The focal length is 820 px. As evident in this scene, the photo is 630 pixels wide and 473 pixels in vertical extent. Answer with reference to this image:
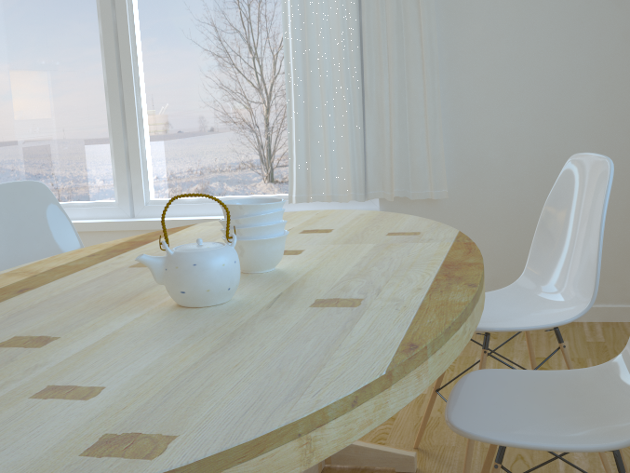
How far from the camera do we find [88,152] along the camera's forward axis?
4487 millimetres

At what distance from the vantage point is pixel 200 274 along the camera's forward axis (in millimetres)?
1509

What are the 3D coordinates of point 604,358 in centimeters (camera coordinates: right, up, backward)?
(117, -49, -334)

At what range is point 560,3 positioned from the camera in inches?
144

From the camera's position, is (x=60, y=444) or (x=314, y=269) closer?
(x=60, y=444)

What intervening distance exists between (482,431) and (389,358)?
45 centimetres

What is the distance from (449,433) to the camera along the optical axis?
271cm

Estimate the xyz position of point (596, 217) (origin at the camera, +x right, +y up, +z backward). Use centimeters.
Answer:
(77, 5, -226)

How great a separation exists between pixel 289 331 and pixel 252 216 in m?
0.48

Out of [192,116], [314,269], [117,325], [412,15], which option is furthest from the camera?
[192,116]

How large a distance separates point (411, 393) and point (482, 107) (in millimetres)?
2844

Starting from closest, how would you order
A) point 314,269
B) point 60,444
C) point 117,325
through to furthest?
point 60,444 → point 117,325 → point 314,269

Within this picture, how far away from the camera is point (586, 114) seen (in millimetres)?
3717

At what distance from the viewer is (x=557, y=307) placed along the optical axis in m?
2.36

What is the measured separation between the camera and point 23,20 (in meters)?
4.45

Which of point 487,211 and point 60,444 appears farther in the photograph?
point 487,211

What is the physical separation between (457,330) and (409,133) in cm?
258

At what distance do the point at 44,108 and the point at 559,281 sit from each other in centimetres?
315

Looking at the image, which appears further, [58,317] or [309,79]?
[309,79]

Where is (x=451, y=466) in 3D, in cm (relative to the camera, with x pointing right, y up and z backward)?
(41, -68, -247)

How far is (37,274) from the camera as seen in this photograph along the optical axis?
1.99m

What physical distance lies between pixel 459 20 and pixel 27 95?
238 cm

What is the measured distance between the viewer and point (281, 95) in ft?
13.6
